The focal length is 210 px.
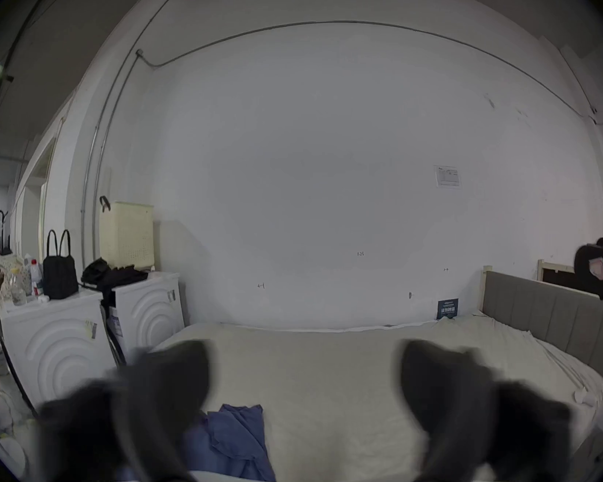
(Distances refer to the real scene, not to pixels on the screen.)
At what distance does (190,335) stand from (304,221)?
1.004m

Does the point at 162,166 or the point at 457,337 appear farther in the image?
the point at 162,166

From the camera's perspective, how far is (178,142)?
57.38 inches

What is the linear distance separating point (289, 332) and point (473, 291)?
4.416ft

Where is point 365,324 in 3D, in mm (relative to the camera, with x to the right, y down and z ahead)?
(421, 552, 1260)

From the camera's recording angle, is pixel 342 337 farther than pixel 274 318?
No

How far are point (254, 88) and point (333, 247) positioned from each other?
1.400 metres

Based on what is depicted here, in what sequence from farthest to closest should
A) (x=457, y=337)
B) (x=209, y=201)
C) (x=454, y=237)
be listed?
1. (x=209, y=201)
2. (x=454, y=237)
3. (x=457, y=337)

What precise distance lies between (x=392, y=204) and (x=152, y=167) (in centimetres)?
198.4

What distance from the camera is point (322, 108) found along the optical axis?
129.7cm

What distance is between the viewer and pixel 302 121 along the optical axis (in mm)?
1316

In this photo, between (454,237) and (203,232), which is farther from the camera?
(203,232)

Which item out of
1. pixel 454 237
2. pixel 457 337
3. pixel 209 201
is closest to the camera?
pixel 457 337

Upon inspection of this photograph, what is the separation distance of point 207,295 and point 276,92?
1642 millimetres

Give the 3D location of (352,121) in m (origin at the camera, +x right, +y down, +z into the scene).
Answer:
(0.347, -0.831, 1.269)

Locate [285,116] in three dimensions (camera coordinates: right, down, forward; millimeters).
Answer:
(-119, -905, 1334)

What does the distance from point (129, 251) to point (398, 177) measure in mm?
1852

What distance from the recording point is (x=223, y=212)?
1.391m

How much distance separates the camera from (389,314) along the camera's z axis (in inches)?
48.79

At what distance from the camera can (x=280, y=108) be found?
4.396 ft

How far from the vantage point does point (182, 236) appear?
4.735 ft

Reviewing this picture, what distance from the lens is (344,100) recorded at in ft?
4.181

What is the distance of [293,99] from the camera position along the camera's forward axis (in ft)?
4.352
